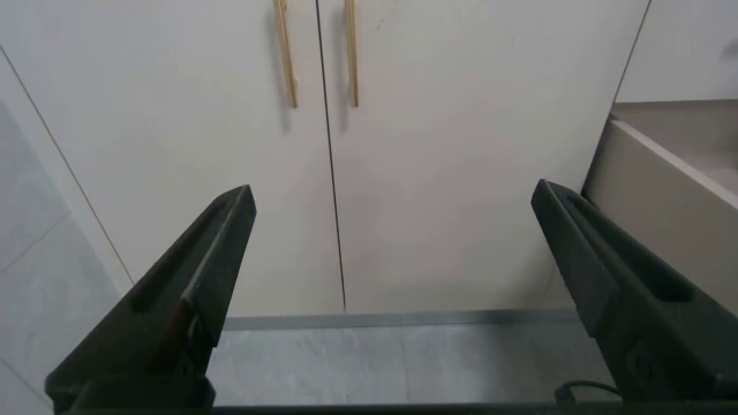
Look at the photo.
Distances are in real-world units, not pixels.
The distance of point [534, 326] from point [702, 195] is about 50.4 cm.
Point [162, 110] has a depth from the camera of 50.3 cm.
Of point [534, 377] and point [702, 195], the one sitting further away is point [534, 377].
Between point [314, 246] and point [534, 326], the one that comes first in depth is point [314, 246].
The range from the camera to point [382, 319] is 81.7 cm.
